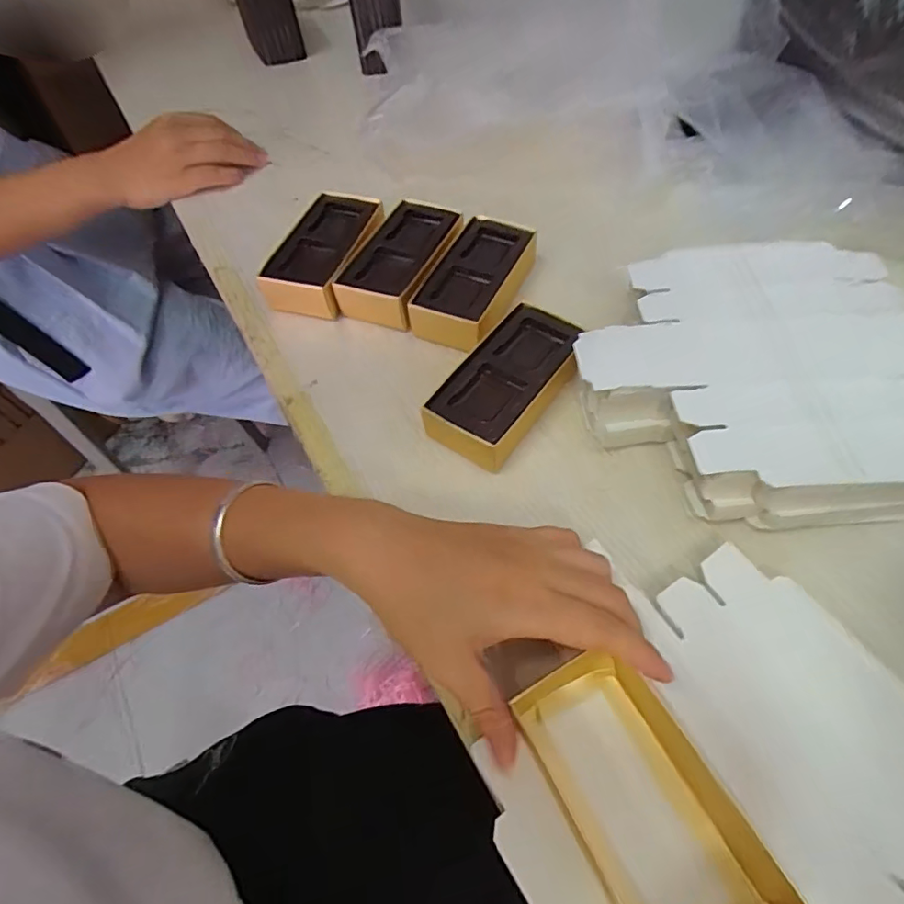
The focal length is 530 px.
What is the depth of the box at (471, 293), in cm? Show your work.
Edge pixels: (519, 226), (431, 342)
Actual span: about 11.1 cm
Apparent span = sqrt((519 - 431)^2 + (342 - 226)^2) = 146 px
Distance from the camera = focal length * actual span / apparent span = 530 * 11.1 / 146 = 40.3 cm
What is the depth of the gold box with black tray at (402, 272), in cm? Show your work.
Edge pixels: (422, 203), (362, 321)
Actual span: about 10.5 cm
Apparent span = sqrt((422 - 362)^2 + (321 - 203)^2) = 132 px
Distance from the camera = focal length * actual span / apparent span = 530 * 10.5 / 132 = 42.2 cm
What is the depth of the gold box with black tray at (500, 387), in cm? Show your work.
Edge pixels: (556, 315), (451, 449)
Actual span: about 11.2 cm
Apparent span = sqrt((556 - 451)^2 + (449 - 315)^2) = 170 px
Distance from the camera = focal length * actual span / apparent span = 530 * 11.2 / 170 = 34.9 cm
